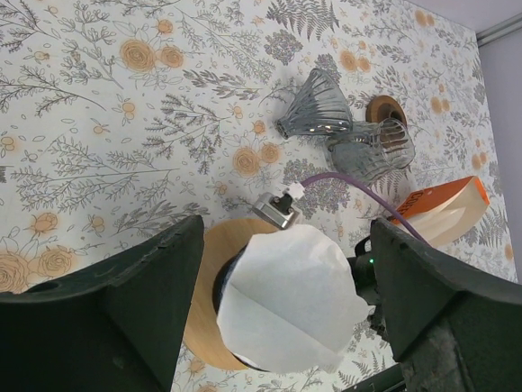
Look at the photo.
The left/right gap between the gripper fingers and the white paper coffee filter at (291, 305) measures 0.3 centimeters right.
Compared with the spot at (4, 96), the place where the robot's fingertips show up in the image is lower.
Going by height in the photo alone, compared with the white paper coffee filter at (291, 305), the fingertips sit higher.
